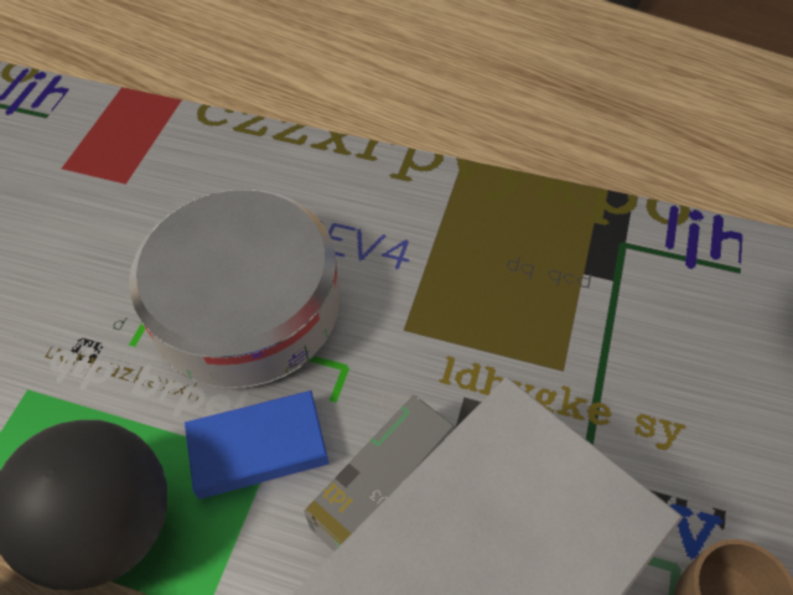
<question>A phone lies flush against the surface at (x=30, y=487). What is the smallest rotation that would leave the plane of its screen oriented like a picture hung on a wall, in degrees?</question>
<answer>78°</answer>
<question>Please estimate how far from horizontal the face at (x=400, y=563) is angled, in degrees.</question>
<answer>0°</answer>
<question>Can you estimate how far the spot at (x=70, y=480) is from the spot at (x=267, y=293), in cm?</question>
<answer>10 centimeters</answer>
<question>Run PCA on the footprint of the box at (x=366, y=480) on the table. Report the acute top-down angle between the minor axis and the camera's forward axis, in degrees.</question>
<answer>49°</answer>
